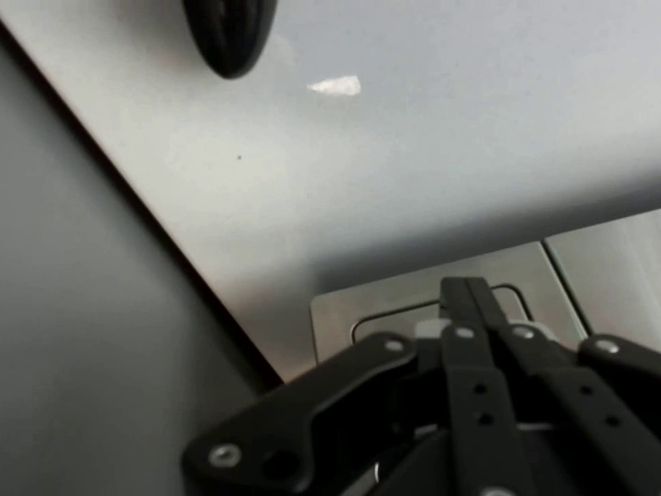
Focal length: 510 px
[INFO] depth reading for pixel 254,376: 30.1 centimetres.
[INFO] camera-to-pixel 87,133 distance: 16.6 centimetres.
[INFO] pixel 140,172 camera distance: 17.5 centimetres.
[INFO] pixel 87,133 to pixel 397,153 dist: 10.2 centimetres.
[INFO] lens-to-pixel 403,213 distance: 21.0 centimetres.
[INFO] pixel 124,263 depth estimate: 20.3 centimetres.
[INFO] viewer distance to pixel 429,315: 18.9 centimetres.
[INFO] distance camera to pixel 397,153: 18.3 centimetres.
